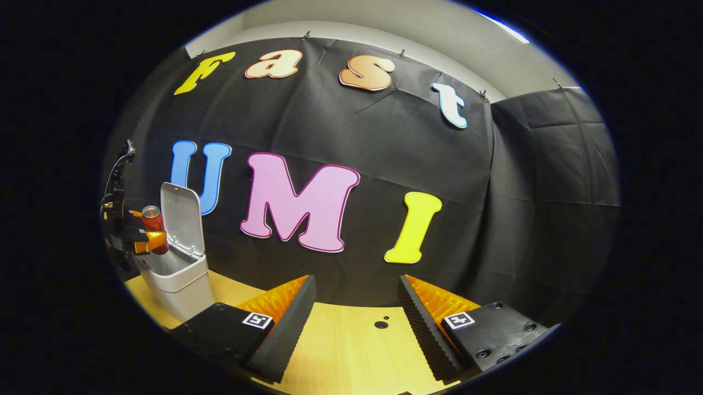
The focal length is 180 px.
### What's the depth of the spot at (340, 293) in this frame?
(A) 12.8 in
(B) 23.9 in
(B) 23.9 in

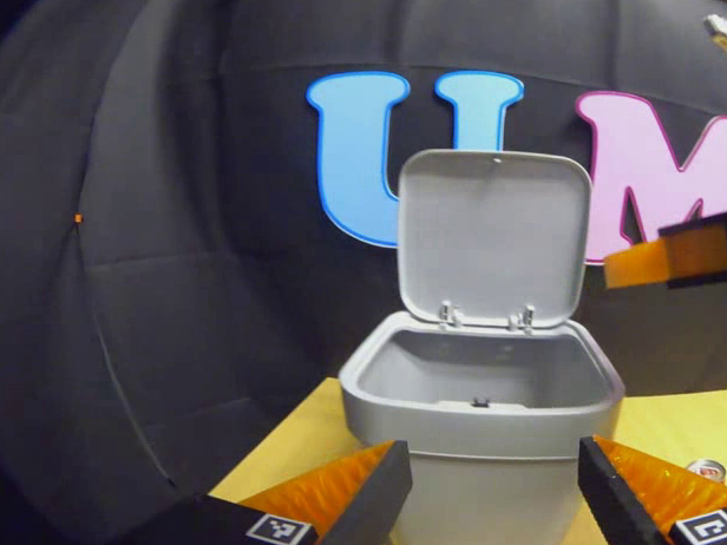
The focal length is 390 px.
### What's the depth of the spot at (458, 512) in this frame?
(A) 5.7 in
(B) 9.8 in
(B) 9.8 in

